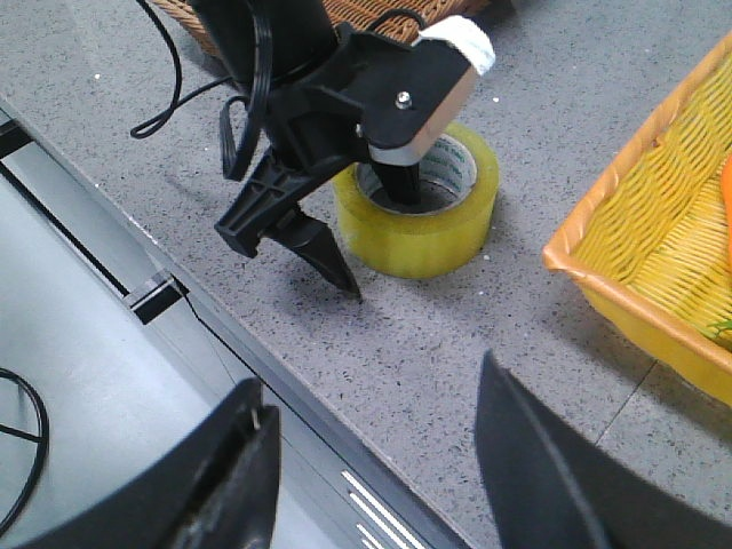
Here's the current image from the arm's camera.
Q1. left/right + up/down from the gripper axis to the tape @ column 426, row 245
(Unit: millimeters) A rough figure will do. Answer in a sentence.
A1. The sideways and vertical offset from the gripper's axis to the tape @ column 426, row 245 is 35 mm right and 43 mm down.

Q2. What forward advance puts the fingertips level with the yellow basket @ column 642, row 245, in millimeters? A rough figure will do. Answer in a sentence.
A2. The along-axis distance from the fingertips to the yellow basket @ column 642, row 245 works out to 239 mm.

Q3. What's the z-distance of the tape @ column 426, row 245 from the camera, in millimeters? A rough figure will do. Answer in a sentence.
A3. The distance from the camera to the tape @ column 426, row 245 is 351 mm.

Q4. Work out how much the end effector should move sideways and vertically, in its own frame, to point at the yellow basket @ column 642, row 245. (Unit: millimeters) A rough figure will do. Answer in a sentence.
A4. The sideways and vertical offset from the gripper's axis to the yellow basket @ column 642, row 245 is 170 mm right and 44 mm down.

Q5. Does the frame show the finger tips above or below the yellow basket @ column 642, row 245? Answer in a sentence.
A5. In the frame, the finger tips are below the yellow basket @ column 642, row 245.

